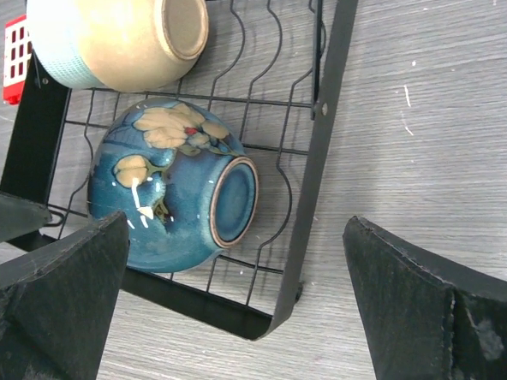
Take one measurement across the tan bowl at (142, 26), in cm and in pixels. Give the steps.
True size ≈ 9.9 cm
Opposite edges: (75, 30), (207, 30)
Size in the image = 207 − 75 = 132 px
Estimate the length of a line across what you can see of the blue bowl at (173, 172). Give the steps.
True size ≈ 10.2 cm
Opposite edges: (119, 117), (220, 252)
Size in the image = √((220 − 119)² + (252 − 117)²) = 169 px
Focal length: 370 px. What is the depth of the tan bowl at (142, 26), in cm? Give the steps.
Distance from the camera = focal length × true size / size in the image = 370 × 9.9 / 132 = 27.8 cm
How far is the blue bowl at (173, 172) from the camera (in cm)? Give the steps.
Distance from the camera = focal length × true size / size in the image = 370 × 10.2 / 169 = 22.3 cm
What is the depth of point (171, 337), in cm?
33.2
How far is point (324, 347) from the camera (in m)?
0.276
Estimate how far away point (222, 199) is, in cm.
22.3
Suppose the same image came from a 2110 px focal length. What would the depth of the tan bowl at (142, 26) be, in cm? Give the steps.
Distance from the camera = focal length × true size / size in the image = 2110 × 9.9 / 132 = 158.2 cm
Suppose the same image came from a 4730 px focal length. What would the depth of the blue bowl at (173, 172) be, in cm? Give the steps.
Distance from the camera = focal length × true size / size in the image = 4730 × 10.2 / 169 = 285.5 cm
